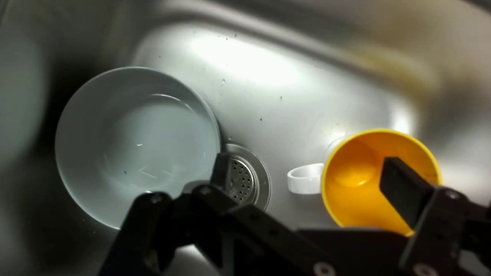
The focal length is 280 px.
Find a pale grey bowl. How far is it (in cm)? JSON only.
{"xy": [138, 149], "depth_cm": 36.7}
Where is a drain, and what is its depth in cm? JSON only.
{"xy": [243, 180], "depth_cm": 36.1}
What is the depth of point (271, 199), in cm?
35.8
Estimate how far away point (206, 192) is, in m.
0.115
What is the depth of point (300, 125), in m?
0.346
